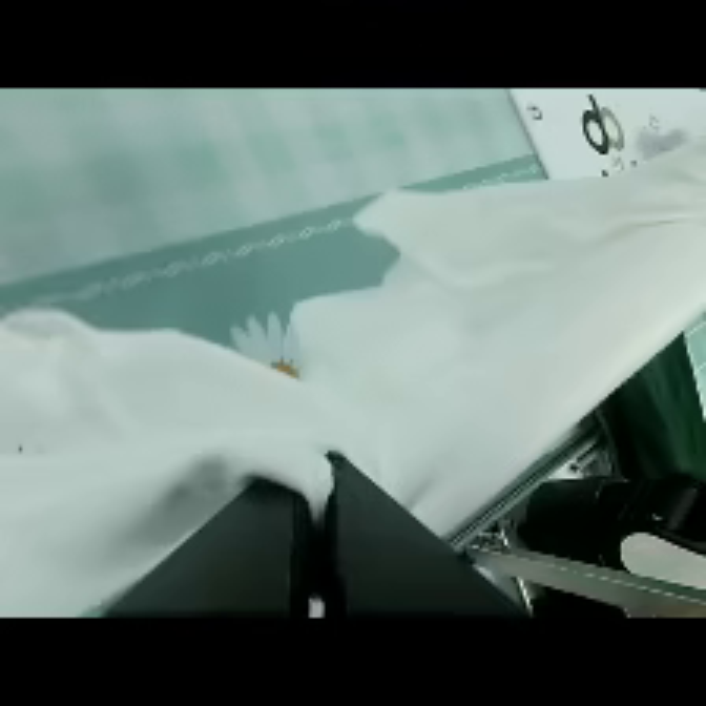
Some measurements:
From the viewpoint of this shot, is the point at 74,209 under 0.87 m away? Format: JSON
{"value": true}
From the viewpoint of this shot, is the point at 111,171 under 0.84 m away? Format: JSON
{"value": true}
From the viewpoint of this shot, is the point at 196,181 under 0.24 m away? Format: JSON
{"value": false}
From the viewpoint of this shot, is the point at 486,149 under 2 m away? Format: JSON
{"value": true}
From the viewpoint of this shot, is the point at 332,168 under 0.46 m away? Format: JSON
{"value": false}
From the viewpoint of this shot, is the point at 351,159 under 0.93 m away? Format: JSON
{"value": true}
